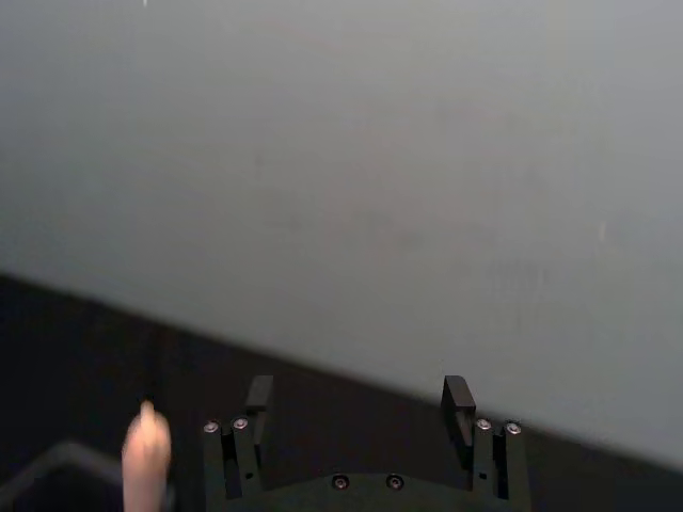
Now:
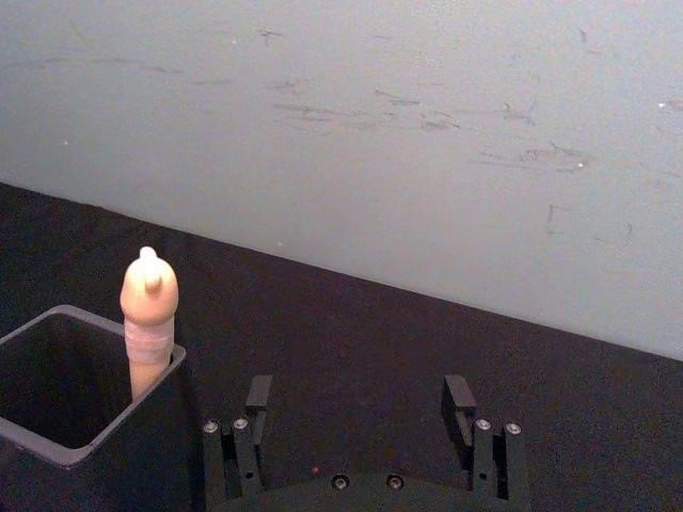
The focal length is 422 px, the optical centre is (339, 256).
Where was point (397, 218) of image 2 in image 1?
[381, 318]
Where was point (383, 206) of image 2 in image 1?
[368, 307]
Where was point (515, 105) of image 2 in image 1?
[484, 223]
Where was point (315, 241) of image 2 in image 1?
[304, 337]
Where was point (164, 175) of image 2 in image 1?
[162, 272]
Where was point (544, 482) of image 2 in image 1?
out of view
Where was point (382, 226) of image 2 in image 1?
[368, 325]
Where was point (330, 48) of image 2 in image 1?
[317, 170]
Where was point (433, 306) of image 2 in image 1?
[418, 404]
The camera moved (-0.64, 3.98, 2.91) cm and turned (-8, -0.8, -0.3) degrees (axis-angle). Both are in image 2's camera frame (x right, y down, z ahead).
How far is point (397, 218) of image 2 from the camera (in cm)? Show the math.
In image 1: (381, 318)
Lens distortion: small
With the camera's turn undone = (381, 318) rotated by (8, 0.8, 0.3) degrees = (386, 259)
Disparity in y = 259 - 218 = 41 px
Pixels from centre = 259 - 256 = 3 px
Depth = (focal length * move down - pixels from centre * move ahead) / disparity = (422 * 3.98 - 3 * 2.91) / 41 = (1679.56 - 8.73) / 41 = 1670.83 / 41 = 40.8 cm
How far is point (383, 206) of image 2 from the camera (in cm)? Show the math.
In image 1: (368, 307)
Lens distortion: small
With the camera's turn undone = (368, 307) rotated by (8, 0.8, 0.3) degrees = (374, 248)
Disparity in y = 248 - 206 = 42 px
Pixels from centre = 248 - 256 = -8 px
Depth = (focal length * move down - pixels from centre * move ahead) / disparity = (422 * 3.98 - (-8) * 2.91) / 42 = (1679.56 - (-23.28)) / 42 = 1702.84 / 42 = 40.5 cm
